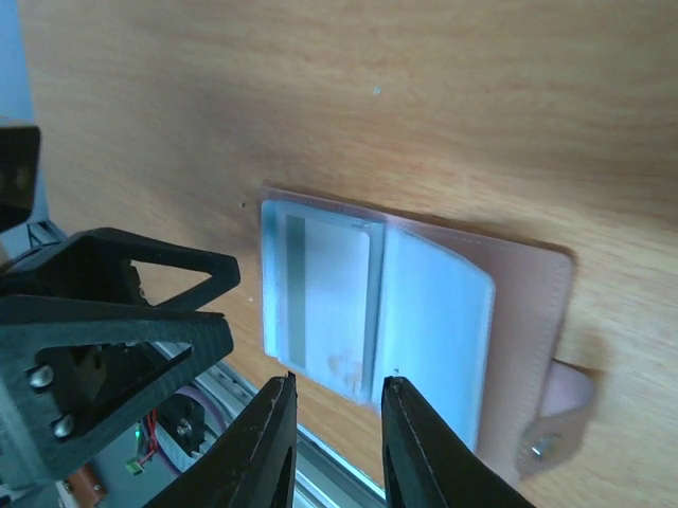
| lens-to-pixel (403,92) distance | 6.5 in |
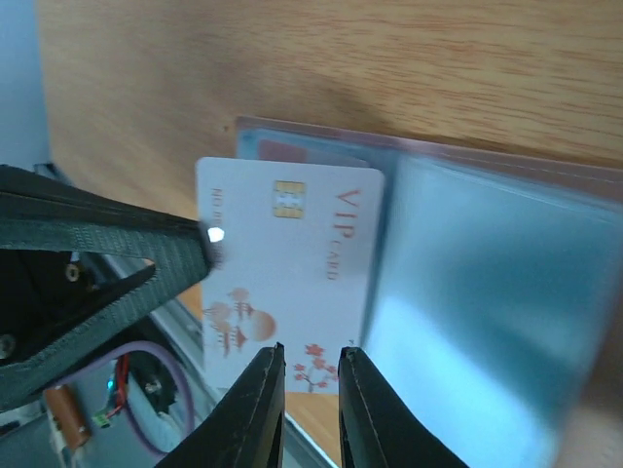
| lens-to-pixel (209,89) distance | 7.5 in |
